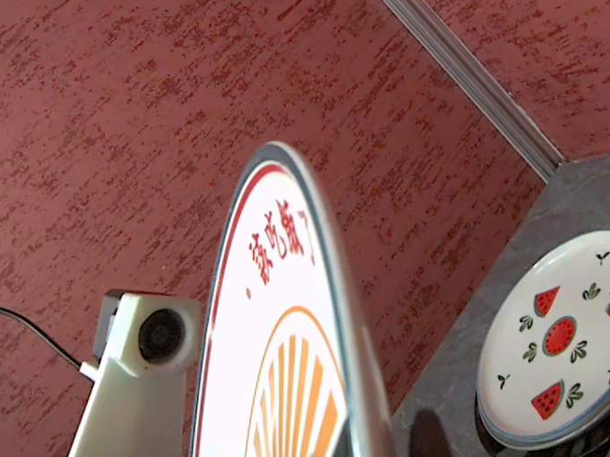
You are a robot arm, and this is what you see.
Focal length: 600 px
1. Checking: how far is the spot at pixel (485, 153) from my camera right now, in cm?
89.8 cm
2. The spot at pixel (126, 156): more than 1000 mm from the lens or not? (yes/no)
no
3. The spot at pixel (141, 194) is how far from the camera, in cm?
78.4 cm
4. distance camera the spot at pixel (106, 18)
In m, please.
0.771 m
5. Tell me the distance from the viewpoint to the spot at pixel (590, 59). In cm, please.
68.6 cm
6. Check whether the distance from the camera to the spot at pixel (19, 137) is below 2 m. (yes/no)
yes
